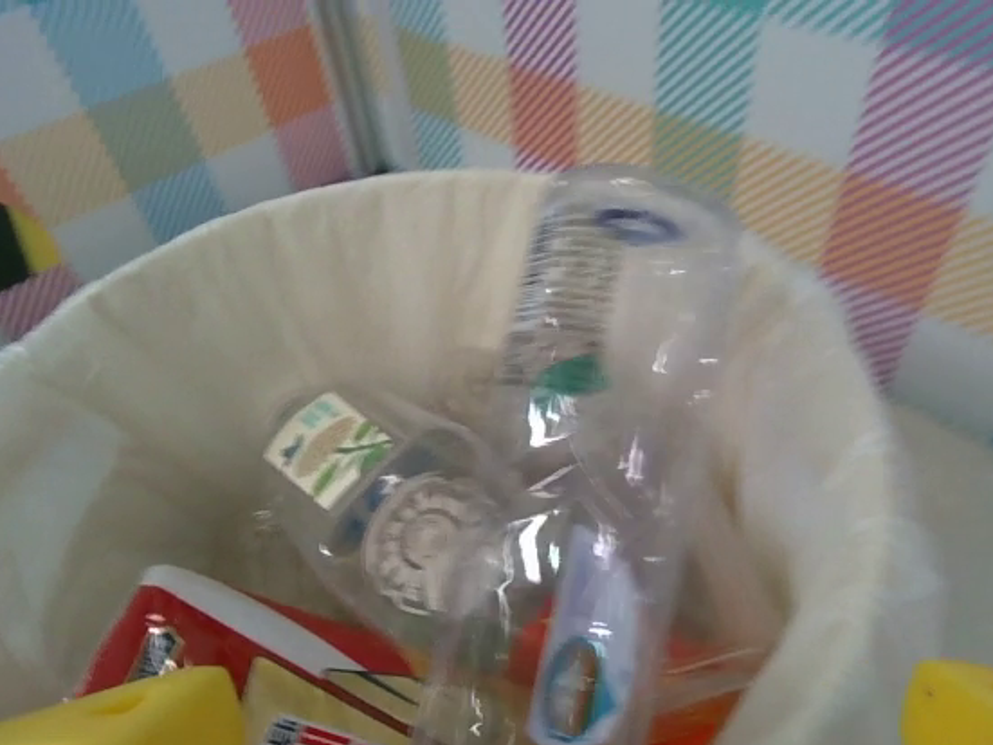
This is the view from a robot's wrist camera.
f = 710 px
### Gripper needs to go left or right to reach the bin at pixel (136,406)?
With respect to the fingers, the bin at pixel (136,406) is located on the left.

### Along the approach direction, how far must the gripper still advance to reach the bin at pixel (136,406), in cm?
Moving straight along its axis, the tool tip reaches the level of the bin at pixel (136,406) after 16.8 centimetres.

